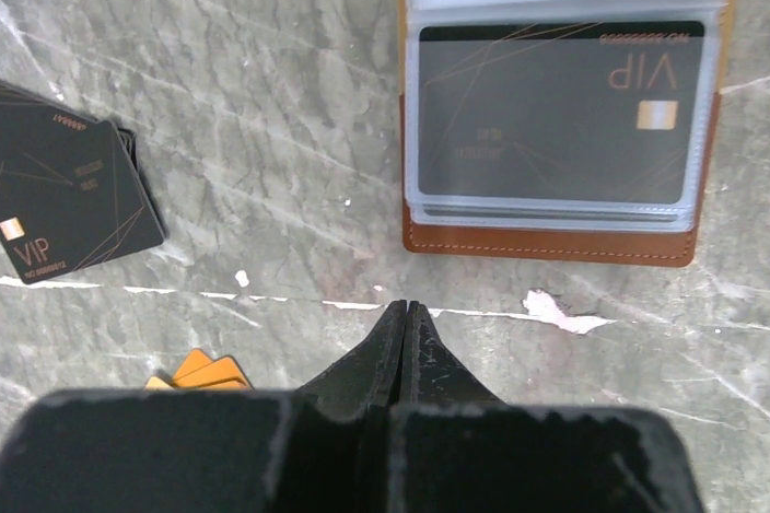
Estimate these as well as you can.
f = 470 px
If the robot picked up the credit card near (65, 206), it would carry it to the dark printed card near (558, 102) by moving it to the right in the frame.
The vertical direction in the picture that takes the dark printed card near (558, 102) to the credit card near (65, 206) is down.
